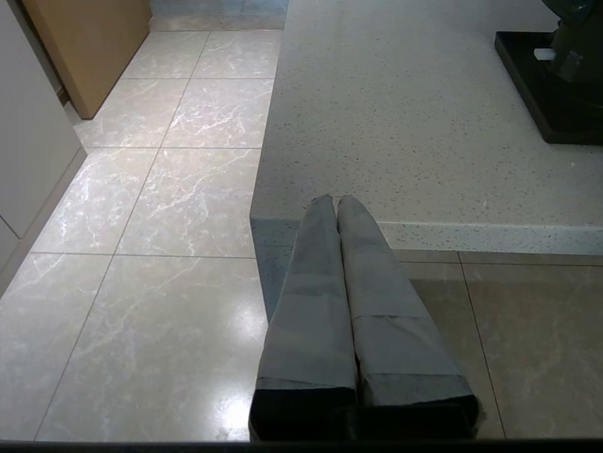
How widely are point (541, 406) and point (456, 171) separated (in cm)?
95.7

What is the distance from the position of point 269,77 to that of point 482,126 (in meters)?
1.910

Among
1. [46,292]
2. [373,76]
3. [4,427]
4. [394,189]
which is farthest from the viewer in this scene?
[46,292]

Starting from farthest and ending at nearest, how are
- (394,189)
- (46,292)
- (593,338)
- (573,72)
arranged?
1. (46,292)
2. (593,338)
3. (573,72)
4. (394,189)

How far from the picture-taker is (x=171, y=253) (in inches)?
55.63

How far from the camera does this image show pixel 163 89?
7.136 feet

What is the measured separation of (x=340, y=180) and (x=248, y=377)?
2.844 ft

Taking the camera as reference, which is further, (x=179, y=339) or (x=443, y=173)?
(x=179, y=339)

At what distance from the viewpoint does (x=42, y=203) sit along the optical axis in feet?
4.872

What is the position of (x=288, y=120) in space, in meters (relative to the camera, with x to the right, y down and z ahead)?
(-0.016, -0.123, 0.480)

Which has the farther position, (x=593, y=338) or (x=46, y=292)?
(x=46, y=292)

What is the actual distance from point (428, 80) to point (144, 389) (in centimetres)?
104.1

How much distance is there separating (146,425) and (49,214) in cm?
92.3

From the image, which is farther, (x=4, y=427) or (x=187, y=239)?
(x=187, y=239)

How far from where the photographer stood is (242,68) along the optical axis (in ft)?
7.525

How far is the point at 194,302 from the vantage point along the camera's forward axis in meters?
1.279

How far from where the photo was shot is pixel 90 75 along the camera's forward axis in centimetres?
193.6

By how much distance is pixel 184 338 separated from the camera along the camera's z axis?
1.198m

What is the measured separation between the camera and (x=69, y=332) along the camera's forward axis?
1.211m

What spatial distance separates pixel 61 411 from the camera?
106.7 cm

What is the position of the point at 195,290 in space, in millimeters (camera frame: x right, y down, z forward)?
(-346, 209, 1308)

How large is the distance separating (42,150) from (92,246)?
40.9 cm

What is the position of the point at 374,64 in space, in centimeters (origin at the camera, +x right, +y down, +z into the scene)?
(10.0, -22.3, 56.6)
